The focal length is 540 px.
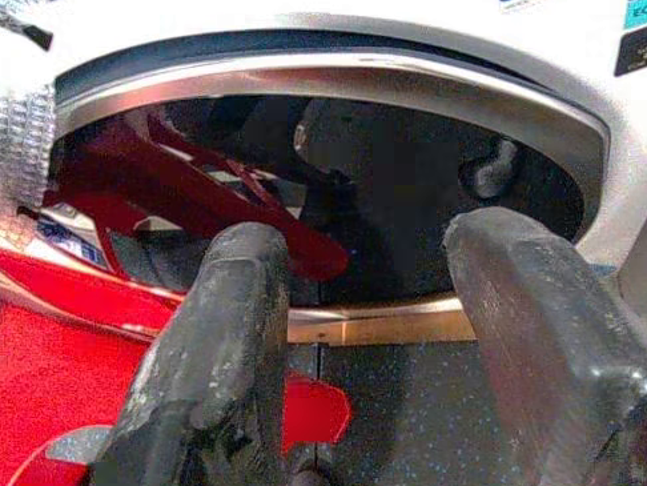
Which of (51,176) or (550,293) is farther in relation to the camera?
(51,176)

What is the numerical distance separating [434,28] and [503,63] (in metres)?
0.039

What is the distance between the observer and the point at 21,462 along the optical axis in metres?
0.340

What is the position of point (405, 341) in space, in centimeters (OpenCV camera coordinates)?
(10.9, 13.0, 70.7)

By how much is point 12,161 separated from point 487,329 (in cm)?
30.4

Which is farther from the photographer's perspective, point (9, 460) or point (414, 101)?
point (9, 460)

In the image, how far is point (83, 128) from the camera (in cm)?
33.2

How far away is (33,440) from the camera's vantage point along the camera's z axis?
0.342 meters

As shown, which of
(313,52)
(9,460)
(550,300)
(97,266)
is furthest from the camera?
(97,266)

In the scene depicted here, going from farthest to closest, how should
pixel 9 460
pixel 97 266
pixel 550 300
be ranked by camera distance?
pixel 97 266 > pixel 9 460 > pixel 550 300

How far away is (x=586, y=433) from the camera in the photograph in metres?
0.060

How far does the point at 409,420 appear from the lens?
0.650 m

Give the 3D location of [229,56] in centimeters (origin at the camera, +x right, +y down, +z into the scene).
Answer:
(-4.3, -8.6, 24.4)

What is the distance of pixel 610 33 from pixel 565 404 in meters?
0.228

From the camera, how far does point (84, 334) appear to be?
1.231ft

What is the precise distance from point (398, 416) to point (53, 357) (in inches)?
17.11

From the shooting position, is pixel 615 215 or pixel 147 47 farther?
pixel 615 215

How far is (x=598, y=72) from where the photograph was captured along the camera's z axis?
0.820 ft

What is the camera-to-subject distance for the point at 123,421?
2.40 inches

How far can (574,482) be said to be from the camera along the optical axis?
0.064 meters

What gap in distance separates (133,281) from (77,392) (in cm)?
31.7

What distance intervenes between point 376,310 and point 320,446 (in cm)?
19.0

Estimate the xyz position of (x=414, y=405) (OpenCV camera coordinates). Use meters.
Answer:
(0.112, 0.199, 0.652)
